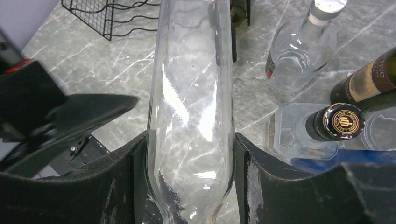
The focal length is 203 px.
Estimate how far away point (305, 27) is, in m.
0.260
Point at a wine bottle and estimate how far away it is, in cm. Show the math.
Location: (191, 117)
Edges: (149, 112), (232, 112)
Span in pixels = 232 - 149 = 83 px
Actual span ≈ 5.2 cm
Distance from the camera = focal length * actual span / span in pixels = 203 * 5.2 / 83 = 12.7 cm
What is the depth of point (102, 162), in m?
0.089
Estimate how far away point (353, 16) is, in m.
0.430
